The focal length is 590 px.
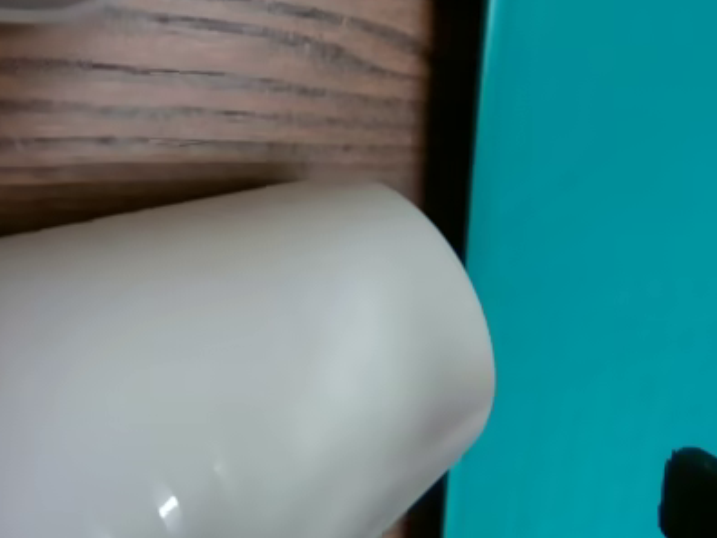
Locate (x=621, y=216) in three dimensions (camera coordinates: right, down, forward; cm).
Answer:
(8.2, -1.6, 18.0)

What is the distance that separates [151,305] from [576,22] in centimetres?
12.7

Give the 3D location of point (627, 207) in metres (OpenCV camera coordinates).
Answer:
(0.084, -0.019, 0.180)

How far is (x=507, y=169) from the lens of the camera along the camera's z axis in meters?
0.153

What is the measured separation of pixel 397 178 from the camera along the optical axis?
14.1 centimetres

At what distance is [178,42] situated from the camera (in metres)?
0.110

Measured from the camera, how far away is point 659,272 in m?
0.199

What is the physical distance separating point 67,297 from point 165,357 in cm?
1.5

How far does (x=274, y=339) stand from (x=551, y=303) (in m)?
0.116

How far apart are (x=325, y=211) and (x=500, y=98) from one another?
0.212 feet

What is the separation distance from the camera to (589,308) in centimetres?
18.7

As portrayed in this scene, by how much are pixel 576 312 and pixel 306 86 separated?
11.4cm

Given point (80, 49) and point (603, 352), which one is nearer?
point (80, 49)

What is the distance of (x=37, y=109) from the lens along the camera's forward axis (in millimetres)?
104

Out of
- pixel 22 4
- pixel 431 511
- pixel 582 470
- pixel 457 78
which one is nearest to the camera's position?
pixel 22 4

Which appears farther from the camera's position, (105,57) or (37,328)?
(105,57)

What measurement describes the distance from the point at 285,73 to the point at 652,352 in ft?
0.555

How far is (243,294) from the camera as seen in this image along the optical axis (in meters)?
0.088

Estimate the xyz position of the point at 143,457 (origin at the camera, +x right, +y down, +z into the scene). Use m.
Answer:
(-0.026, 0.023, 0.072)

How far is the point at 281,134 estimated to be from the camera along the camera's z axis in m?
0.125

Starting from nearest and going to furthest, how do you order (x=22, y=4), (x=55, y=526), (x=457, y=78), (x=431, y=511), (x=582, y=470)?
(x=55, y=526) → (x=22, y=4) → (x=457, y=78) → (x=431, y=511) → (x=582, y=470)

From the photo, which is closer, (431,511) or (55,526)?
(55,526)

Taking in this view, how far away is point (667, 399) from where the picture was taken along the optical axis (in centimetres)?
22.8
